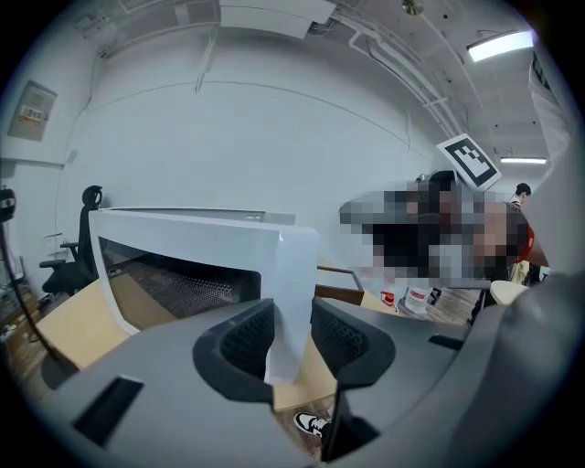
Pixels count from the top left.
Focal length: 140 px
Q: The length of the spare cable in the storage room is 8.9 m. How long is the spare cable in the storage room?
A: The spare cable is 8.9 m long.
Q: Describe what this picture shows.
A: A wide fisheye view shows dark gripper fingers in front of a white appliance with a dark window on a light wooden surface, in a white-walled room with an office chair on the left and a pixelated area on the right.
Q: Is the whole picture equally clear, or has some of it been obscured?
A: Most of it is fairly clear, but a patch on the right has been pixelated.
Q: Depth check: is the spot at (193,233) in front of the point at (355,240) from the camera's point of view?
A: Yes.
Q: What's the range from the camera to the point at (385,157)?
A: 1.45m.
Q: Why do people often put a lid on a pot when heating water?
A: A lid keeps heat in, so the water boils sooner.
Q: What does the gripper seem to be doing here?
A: Possibly handling a white appliance
